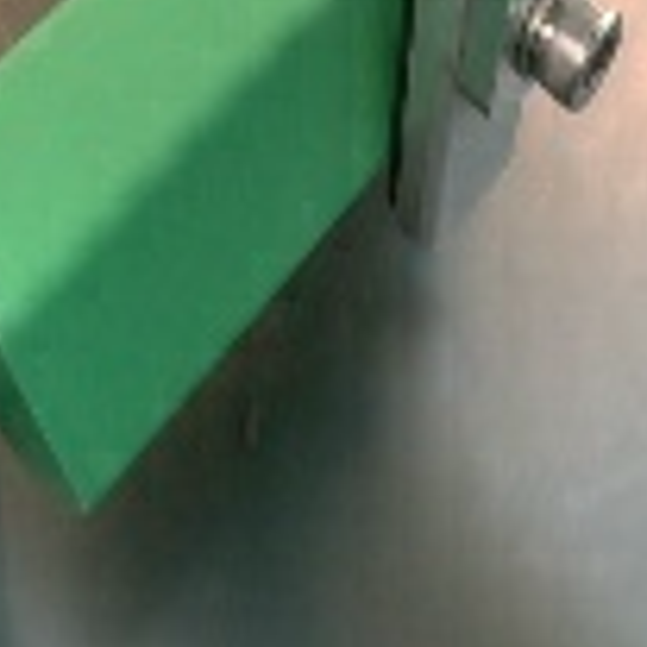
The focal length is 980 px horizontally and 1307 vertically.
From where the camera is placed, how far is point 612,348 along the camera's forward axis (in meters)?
0.163

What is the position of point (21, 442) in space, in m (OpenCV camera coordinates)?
(-0.039, 0.012, 0.127)

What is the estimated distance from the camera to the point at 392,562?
0.483ft

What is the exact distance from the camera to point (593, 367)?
6.34 inches

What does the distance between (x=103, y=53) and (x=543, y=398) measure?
8.1 centimetres

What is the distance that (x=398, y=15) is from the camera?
136 millimetres

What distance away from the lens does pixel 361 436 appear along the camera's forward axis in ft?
0.507

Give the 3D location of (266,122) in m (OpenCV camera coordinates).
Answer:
(-0.007, -0.019, 0.124)

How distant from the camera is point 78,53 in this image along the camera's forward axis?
0.387ft

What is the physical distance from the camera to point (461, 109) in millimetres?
134

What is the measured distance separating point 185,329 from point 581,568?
2.58 inches

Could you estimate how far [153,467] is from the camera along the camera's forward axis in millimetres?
151

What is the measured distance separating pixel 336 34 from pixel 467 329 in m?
0.050

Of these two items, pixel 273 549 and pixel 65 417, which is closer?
pixel 65 417

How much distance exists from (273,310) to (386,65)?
0.039 m

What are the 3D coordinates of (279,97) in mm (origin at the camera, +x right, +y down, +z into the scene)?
(-6, -22, 124)

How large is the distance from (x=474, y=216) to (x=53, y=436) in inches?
3.28

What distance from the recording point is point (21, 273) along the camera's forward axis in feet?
0.348

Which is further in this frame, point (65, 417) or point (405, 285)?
point (405, 285)

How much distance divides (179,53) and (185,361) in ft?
0.101
